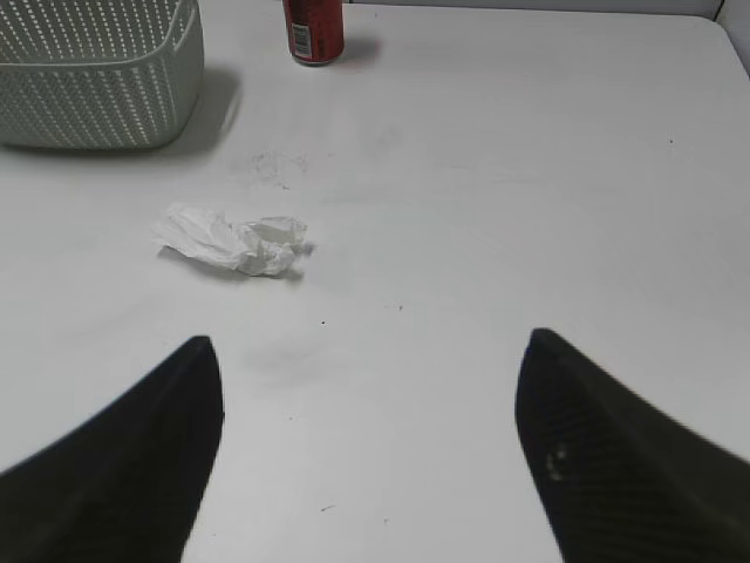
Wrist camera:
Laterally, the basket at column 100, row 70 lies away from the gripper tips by 18 centimetres left.
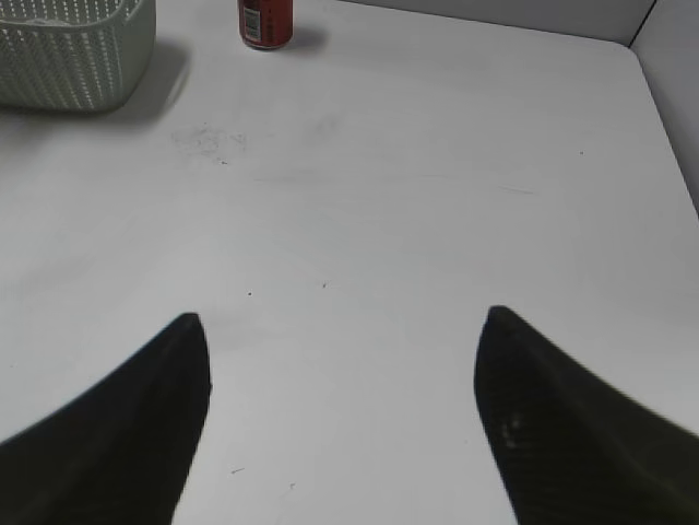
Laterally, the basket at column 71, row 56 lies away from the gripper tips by 20 centimetres left.
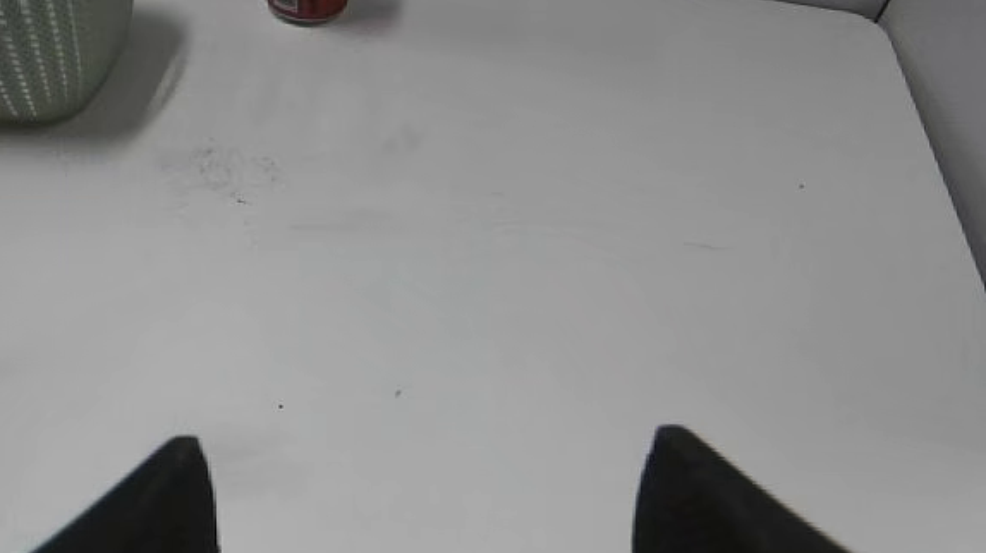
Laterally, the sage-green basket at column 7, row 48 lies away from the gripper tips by 20 centimetres left.
